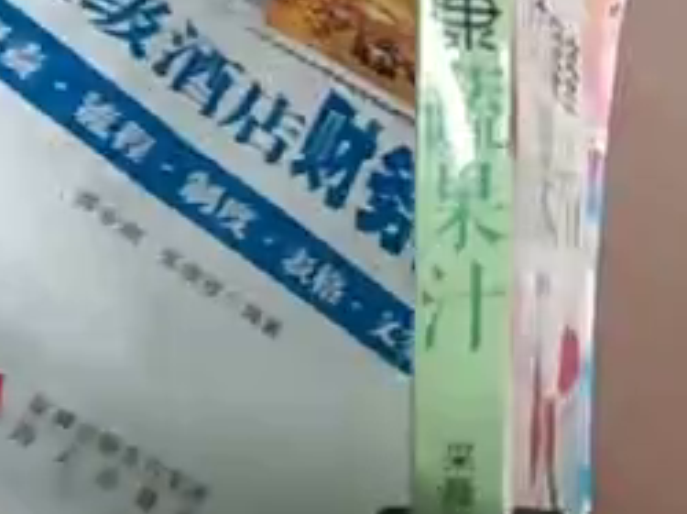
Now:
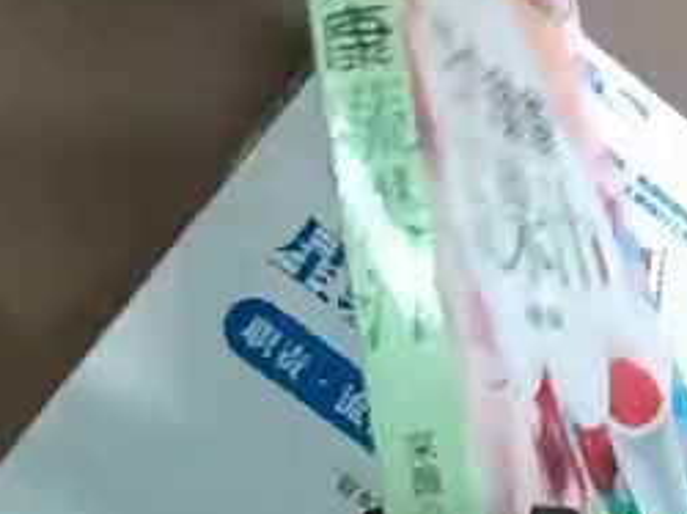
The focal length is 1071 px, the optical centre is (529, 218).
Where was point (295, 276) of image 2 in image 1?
out of view
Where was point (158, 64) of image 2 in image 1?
out of view
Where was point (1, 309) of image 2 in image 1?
out of view
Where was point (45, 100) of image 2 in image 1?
out of view
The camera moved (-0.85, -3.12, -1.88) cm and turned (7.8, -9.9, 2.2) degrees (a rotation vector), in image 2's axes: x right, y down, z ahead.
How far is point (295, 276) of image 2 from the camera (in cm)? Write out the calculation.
Same point in image 1: out of view, so can't triangulate
Depth by eye ≈ 25.5 cm
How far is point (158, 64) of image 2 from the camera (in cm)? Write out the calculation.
Same point in image 1: out of view, so can't triangulate
Depth by eye ≈ 31.2 cm
